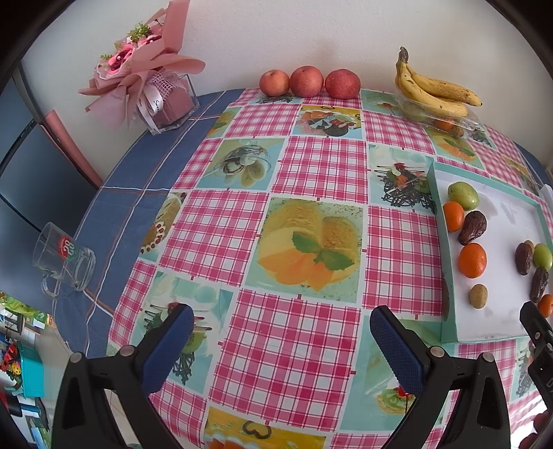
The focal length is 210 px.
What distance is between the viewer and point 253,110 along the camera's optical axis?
36.8 cm

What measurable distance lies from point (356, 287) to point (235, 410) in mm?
167

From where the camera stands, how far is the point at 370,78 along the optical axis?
35.3 centimetres

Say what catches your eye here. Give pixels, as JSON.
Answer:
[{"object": "glass vase", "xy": [177, 107]}, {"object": "glass mug", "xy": [64, 261]}]

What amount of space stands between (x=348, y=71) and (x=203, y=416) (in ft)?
1.951

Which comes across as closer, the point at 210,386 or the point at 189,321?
the point at 189,321

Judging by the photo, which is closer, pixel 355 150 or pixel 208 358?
pixel 208 358

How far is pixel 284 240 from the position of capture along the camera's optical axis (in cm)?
22.8

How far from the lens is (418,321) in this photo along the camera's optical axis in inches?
6.53

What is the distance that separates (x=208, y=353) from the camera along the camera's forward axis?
0.179 metres

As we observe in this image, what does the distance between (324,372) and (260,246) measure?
0.471 feet

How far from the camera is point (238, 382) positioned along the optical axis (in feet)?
0.531

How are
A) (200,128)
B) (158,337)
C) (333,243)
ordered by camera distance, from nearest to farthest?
1. (158,337)
2. (333,243)
3. (200,128)

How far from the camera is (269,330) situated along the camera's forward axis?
7.34 inches

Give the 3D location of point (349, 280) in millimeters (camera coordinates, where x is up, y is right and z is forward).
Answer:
(-36, 68, 198)

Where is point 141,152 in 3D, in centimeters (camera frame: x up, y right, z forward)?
(21.6, -33.1, 39.3)

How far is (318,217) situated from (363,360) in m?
0.158

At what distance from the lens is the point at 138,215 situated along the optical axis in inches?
11.42
